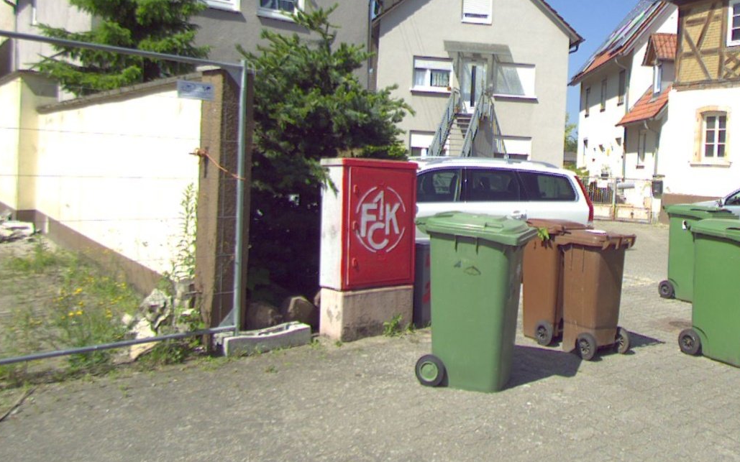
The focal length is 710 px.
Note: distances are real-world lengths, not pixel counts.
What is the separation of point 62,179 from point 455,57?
18520 mm

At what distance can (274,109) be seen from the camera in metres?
5.92

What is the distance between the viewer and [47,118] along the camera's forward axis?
11.4m

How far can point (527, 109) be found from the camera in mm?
26477

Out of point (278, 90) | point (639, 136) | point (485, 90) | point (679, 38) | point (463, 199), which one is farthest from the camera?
point (639, 136)

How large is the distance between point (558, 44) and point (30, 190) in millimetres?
19885

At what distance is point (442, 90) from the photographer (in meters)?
26.3

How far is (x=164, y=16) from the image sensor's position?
1086 cm

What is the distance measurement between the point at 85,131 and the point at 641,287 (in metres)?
6.99

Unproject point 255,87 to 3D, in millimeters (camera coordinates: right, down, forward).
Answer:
(-940, -1169, 6137)

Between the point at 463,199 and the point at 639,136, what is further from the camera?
the point at 639,136

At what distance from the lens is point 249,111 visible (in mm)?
5251

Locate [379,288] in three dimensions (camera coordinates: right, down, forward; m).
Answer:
(0.09, 0.43, 5.74)

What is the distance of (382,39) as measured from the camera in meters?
26.3

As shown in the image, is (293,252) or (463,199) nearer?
(293,252)

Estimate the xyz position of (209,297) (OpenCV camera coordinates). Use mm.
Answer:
(-1107, 444, 5284)

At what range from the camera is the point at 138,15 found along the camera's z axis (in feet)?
35.3

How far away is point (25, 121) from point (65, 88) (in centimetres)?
105

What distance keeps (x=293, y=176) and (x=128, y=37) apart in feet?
20.4

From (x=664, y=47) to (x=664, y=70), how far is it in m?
0.87

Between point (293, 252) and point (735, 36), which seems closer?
point (293, 252)

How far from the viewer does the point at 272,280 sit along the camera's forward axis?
6.48 metres

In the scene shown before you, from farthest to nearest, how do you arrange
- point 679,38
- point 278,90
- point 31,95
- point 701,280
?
point 679,38 > point 31,95 > point 278,90 > point 701,280
